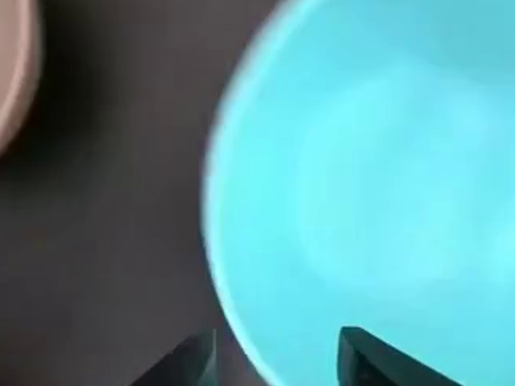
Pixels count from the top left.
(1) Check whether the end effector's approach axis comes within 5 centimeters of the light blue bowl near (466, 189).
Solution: no
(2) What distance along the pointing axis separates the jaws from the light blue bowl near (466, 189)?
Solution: 4.6 inches
